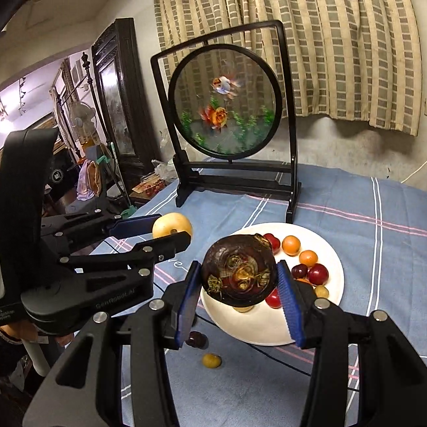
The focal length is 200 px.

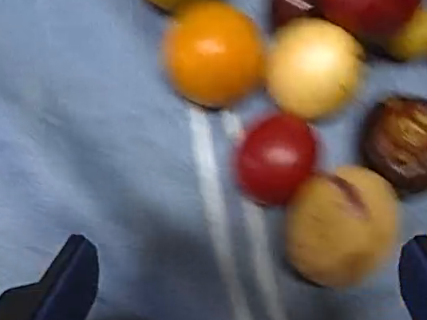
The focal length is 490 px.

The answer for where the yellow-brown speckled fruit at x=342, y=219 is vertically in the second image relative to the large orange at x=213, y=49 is down.
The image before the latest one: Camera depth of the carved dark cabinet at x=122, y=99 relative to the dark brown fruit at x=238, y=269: farther.
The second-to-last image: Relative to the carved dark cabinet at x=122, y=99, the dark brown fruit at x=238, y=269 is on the right in the image.
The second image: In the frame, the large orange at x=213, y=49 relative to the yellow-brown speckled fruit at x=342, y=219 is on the left.
